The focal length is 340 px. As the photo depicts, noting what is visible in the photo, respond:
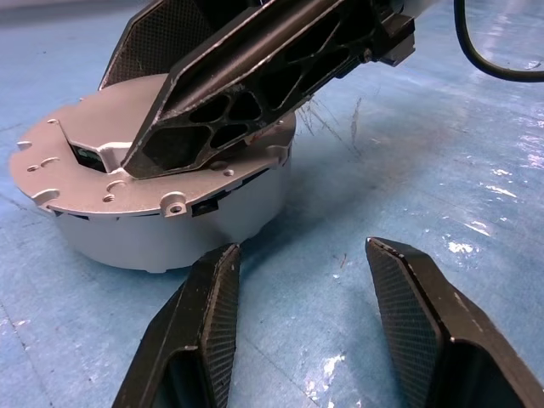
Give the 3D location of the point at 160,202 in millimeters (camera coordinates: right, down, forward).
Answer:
(-28, -1, 84)

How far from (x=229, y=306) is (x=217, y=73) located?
62mm

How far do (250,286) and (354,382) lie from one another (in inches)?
1.70

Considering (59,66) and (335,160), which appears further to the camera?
(59,66)

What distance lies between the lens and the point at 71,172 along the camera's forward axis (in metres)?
0.096

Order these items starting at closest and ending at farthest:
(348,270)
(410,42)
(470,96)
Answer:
1. (410,42)
2. (348,270)
3. (470,96)

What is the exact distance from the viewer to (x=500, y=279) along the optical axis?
11.8 centimetres

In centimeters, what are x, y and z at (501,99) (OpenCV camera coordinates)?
(16.1, -7.5, 23.3)

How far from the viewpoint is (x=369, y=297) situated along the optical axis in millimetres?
111

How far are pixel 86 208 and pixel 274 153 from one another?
53 millimetres

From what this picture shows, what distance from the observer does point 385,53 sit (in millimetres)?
91

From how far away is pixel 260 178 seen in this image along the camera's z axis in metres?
0.100

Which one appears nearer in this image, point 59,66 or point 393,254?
point 393,254

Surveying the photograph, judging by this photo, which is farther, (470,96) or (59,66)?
(59,66)

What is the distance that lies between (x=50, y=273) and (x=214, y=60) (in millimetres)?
93

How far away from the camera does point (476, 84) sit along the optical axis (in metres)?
0.255

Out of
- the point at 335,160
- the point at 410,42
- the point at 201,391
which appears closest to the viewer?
the point at 201,391

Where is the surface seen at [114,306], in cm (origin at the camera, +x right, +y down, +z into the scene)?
(-5.0, 3.2, 10.5)

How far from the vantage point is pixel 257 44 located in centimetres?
7.4

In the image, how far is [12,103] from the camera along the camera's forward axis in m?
0.219

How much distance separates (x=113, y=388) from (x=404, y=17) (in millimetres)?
125

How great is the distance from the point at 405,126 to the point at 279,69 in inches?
5.85

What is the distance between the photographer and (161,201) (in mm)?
84
